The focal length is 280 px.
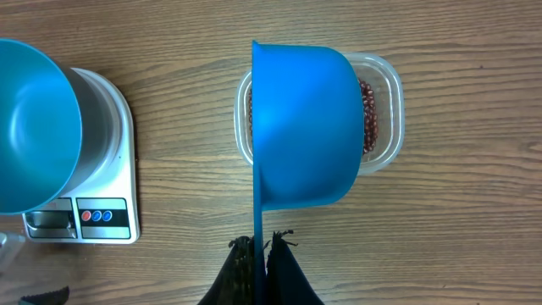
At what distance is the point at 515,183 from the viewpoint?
31.5cm

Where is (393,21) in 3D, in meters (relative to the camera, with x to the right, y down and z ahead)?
(0.146, -0.152, 0.320)

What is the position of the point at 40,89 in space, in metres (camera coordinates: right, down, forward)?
(-0.265, -0.072, 0.315)

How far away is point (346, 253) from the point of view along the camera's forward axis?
337 millimetres

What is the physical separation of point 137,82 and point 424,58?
35.3 cm

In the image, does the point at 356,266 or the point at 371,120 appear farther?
the point at 356,266

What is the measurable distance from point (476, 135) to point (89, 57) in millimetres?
490

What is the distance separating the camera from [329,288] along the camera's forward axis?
0.340 meters

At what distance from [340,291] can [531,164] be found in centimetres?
26.7

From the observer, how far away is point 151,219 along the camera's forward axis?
14.11 inches

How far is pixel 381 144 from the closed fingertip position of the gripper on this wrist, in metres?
0.218

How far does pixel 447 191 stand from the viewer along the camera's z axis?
0.322m

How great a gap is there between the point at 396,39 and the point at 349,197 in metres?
0.196

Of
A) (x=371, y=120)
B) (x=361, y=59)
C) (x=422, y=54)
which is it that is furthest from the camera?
(x=422, y=54)

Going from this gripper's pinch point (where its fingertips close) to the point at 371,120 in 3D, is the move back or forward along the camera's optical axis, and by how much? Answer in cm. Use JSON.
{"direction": "forward", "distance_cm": 20.3}

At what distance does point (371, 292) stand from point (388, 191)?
0.128m

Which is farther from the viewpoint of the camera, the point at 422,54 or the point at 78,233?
the point at 78,233

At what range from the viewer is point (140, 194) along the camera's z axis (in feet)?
1.175

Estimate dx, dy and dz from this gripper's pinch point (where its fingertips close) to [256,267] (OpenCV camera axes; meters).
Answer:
(-0.003, -0.005, -0.025)

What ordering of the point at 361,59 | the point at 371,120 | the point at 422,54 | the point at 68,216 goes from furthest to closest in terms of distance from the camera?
the point at 68,216 → the point at 422,54 → the point at 371,120 → the point at 361,59

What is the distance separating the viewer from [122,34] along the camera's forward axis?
1.153 ft

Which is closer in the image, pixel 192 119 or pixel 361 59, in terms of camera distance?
pixel 361 59

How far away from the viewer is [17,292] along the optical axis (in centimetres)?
38.0

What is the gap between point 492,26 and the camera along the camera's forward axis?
1.020 ft

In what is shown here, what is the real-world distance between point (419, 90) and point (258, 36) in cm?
20.2

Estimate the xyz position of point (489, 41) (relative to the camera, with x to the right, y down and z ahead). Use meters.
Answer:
(0.253, -0.125, 0.312)

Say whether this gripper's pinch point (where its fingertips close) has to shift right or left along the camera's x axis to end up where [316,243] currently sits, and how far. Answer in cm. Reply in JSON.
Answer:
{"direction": "right", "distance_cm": 5.9}
